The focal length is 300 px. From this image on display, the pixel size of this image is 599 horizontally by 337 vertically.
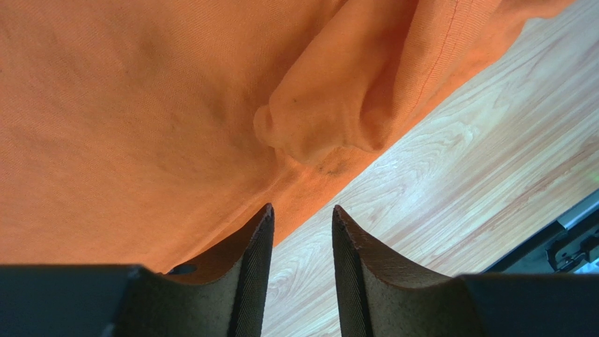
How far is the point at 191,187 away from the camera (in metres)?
0.15

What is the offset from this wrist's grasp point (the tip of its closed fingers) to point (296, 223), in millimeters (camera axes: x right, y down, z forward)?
(-3, 13, 36)

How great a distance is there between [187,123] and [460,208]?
8.27 inches

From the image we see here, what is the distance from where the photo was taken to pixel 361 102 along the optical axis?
12.2 cm

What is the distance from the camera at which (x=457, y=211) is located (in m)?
0.24

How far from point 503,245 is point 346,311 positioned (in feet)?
0.88

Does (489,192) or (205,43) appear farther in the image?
(489,192)

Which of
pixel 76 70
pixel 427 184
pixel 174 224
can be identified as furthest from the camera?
pixel 427 184

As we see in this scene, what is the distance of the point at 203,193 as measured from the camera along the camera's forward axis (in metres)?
0.15

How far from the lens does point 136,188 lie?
0.14 metres

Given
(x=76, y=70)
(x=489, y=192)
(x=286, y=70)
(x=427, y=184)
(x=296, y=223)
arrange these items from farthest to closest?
(x=489, y=192), (x=427, y=184), (x=296, y=223), (x=286, y=70), (x=76, y=70)

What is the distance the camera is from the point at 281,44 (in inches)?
5.11

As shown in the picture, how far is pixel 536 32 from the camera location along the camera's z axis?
17.8cm

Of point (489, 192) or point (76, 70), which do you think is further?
point (489, 192)

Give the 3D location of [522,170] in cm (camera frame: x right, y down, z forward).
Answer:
(17.4, -0.1, 24.0)

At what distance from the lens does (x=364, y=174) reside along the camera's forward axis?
0.19m

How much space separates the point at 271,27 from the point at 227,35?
0.059 feet

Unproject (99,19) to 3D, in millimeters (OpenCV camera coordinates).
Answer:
(-70, -52, 104)

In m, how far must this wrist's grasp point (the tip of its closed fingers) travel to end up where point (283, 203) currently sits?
0.03

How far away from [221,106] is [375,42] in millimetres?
71

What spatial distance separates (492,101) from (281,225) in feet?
0.51

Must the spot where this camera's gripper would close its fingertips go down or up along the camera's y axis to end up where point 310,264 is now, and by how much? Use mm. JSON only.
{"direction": "down", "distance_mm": 48}

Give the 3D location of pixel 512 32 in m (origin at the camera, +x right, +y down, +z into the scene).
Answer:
(0.110, -0.074, 0.158)

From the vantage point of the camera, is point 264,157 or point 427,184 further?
point 427,184

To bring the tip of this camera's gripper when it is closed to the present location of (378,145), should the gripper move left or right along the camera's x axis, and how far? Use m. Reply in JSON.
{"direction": "right", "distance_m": 0.032}

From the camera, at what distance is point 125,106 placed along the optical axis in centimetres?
12.3
